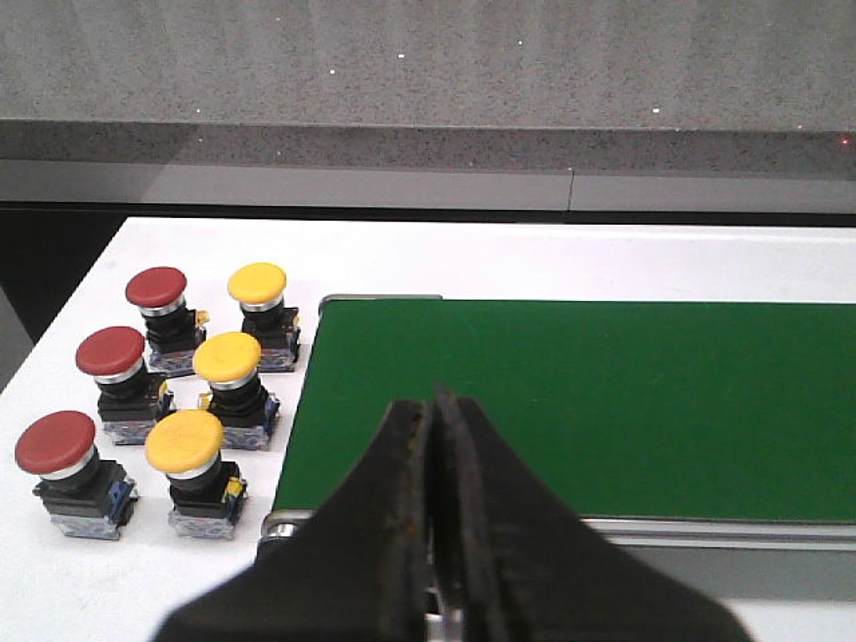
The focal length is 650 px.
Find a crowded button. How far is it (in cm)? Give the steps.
Position in the image: (226, 359)
Opposite edges: (194, 359), (260, 359)
Size in the image = 260 − 194 = 66 px
Actual size ≈ 3.7 cm
Distance = focal length × actual size / size in the image = 650 × 3.7 / 66 = 36.4 cm
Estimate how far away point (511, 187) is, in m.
0.59
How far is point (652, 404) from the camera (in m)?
0.35
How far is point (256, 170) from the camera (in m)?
0.59
